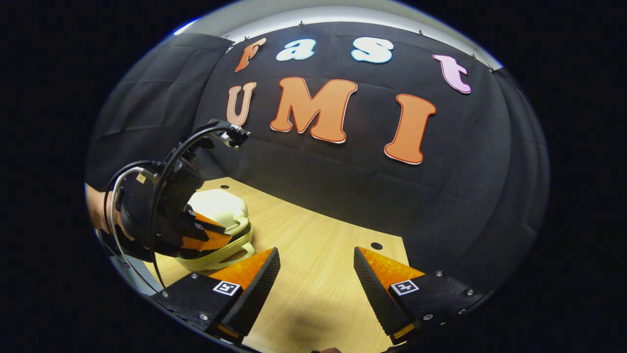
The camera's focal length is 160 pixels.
Question: how far away is point <290, 298> from the camera in this shot
Answer: 25.8 centimetres

Question: how far away is point <381, 123> from the camera in this shot
Answer: 51.7 centimetres

Question: how far away is point <270, 112> from the camera in this shot
Answer: 66.9 centimetres

